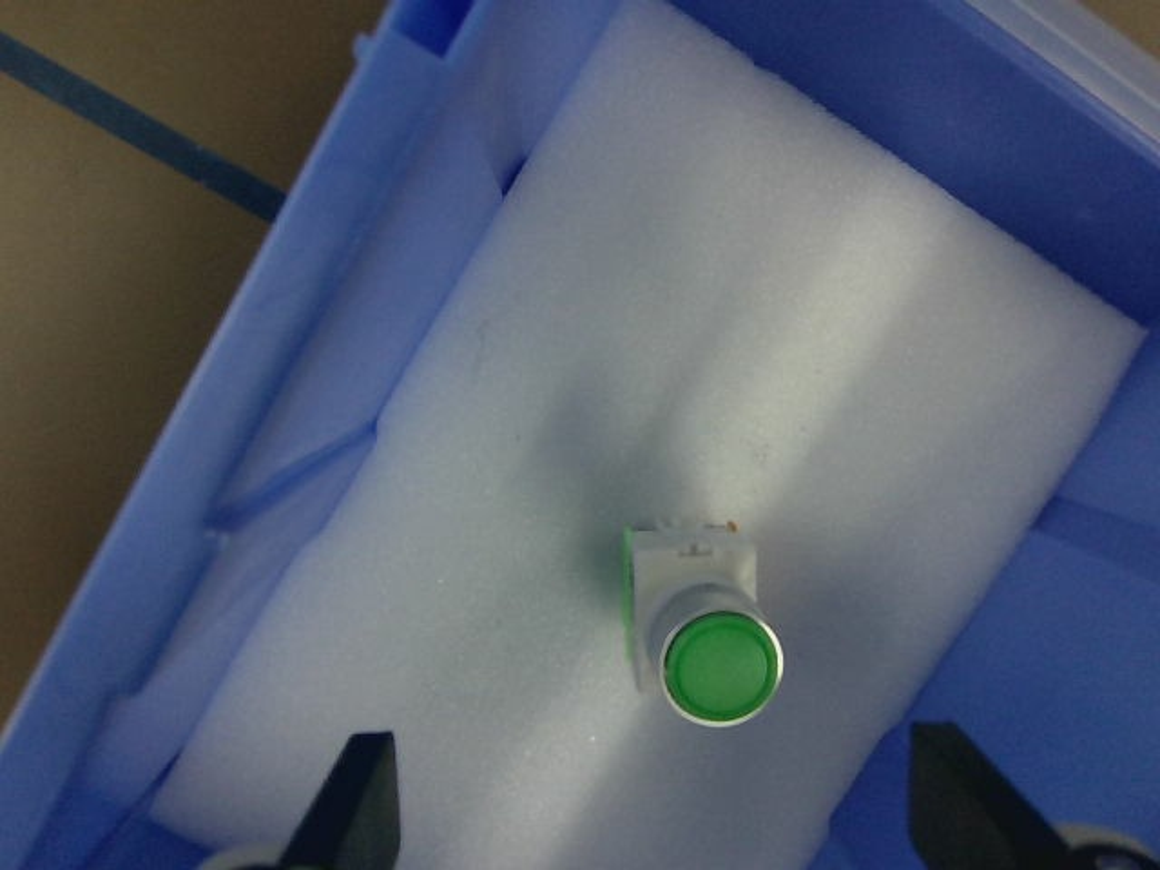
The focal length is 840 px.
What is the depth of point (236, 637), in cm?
25.2
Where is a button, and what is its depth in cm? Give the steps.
Pixel: (702, 640)
Edges: (664, 668), (780, 668)
Span in the image = 780 - 664 = 116 px
Real span ≈ 2.8 cm
Depth = focal length · real span / span in the image = 840 · 2.8 / 116 = 20.3 cm
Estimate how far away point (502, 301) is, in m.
0.252
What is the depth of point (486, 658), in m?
0.267
